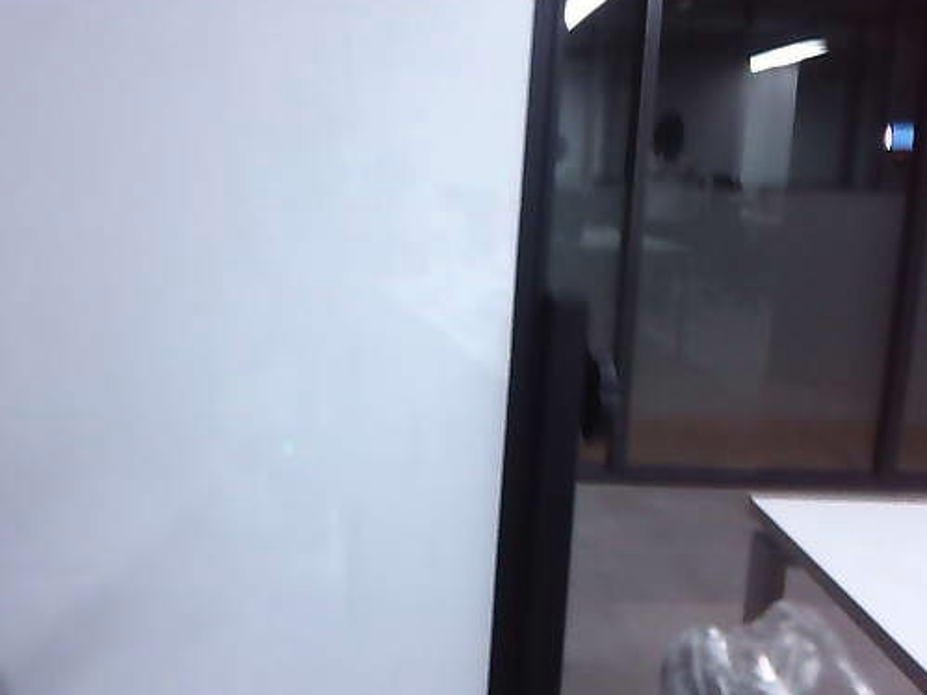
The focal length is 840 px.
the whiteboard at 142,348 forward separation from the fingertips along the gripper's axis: 28.8 centimeters.
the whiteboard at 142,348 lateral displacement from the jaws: Left by 13.1 centimeters.
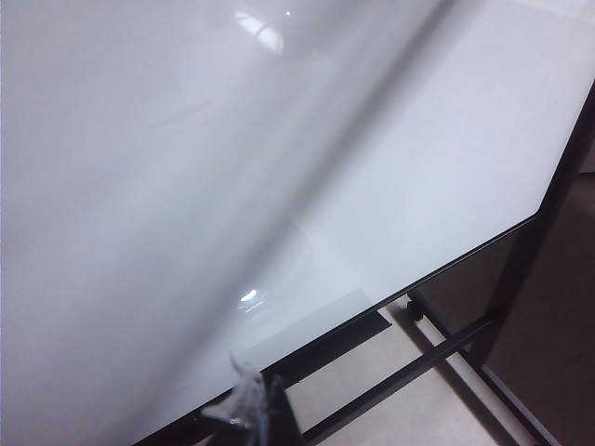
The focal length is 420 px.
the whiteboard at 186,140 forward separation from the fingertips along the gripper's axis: 21.5 centimeters.
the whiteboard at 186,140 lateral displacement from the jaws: Left by 7.4 centimeters.
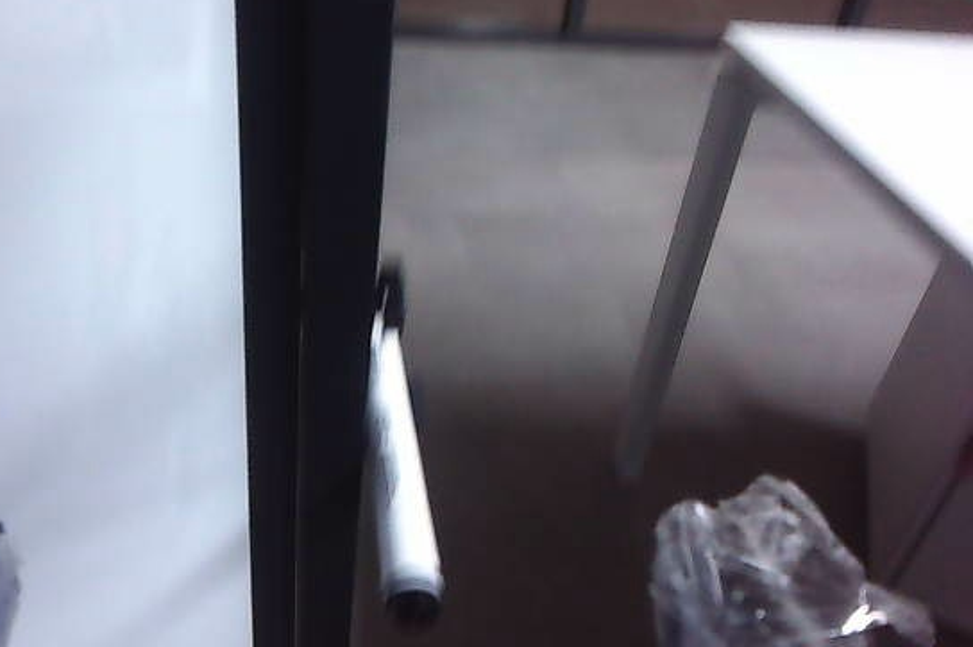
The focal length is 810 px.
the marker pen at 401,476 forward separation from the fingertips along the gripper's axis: 10.8 centimeters.
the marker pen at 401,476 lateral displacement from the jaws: Right by 0.4 centimeters.
